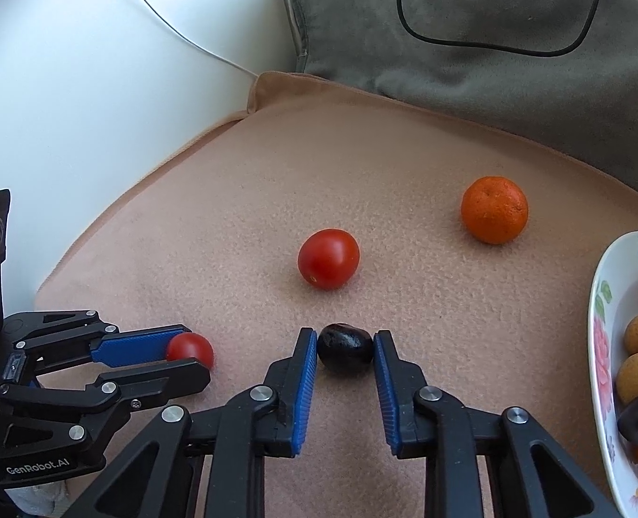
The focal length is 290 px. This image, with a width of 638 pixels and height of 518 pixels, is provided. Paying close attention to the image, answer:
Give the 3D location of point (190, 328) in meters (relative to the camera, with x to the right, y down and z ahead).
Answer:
(-0.074, 0.039, 0.153)

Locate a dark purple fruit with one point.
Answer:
[345,348]

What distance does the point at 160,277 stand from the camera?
7.29 inches

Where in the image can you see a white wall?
[80, 84]

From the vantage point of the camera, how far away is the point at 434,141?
0.22 meters

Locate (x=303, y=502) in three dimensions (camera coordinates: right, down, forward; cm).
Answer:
(-0.8, 9.7, 8.6)

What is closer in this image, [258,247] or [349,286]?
[349,286]

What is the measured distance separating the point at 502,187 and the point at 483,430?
126 mm

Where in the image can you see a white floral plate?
(600,344)

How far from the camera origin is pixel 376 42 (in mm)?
242

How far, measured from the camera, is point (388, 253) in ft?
0.53

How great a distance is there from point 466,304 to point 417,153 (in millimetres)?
137

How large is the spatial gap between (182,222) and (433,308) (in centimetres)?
19.7

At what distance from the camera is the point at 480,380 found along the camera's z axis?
0.344 ft

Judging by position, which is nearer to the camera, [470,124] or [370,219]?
[370,219]

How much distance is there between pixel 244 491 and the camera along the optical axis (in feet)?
0.14

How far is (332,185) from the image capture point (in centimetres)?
21.0

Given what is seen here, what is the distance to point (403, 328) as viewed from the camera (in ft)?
0.43

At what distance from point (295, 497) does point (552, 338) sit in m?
0.14

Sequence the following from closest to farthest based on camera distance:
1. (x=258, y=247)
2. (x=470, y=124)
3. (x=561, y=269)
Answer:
(x=561, y=269)
(x=258, y=247)
(x=470, y=124)

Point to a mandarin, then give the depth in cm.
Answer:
[494, 210], 13.3 cm
